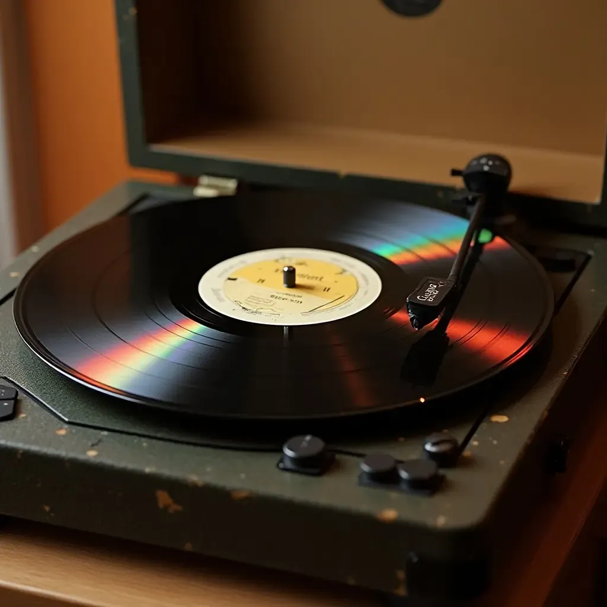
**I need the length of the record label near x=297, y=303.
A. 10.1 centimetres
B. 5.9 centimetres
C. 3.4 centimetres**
A

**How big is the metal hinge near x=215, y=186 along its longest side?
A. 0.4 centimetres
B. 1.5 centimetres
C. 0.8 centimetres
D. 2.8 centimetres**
D

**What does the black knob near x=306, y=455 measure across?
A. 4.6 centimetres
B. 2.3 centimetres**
B

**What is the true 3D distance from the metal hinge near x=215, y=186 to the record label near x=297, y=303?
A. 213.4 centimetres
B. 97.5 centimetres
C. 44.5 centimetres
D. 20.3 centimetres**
D

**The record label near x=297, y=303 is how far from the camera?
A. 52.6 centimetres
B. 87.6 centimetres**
B

